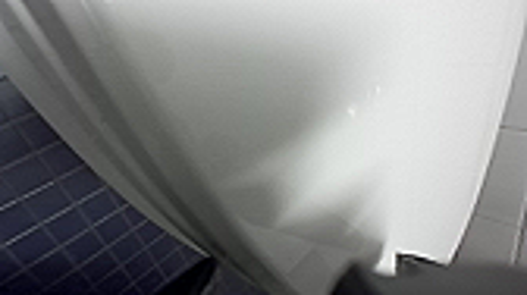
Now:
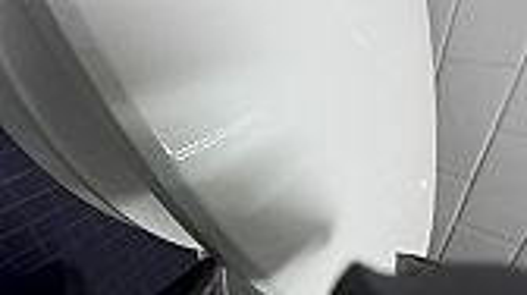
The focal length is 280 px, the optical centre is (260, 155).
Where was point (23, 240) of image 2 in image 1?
[142, 264]
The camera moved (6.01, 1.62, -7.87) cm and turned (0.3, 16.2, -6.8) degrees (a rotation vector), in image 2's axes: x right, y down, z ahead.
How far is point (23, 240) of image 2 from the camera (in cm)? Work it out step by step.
In image 1: (142, 264)
Lens distortion: small
With the camera's turn undone = (142, 264) rotated by (-0.3, -16.2, 6.8) degrees = (17, 264)
Disparity in y = 264 − 240 = 24 px
Pixels from centre = 264 − 155 = 109 px
Depth = (focal length × move down − pixels from centre × move ahead) / disparity = (280 × 1.62 − 109 × (-7.87)) / 24 = (453.6 − (-857.83)) / 24 = 1311.43 / 24 = 54.6 cm
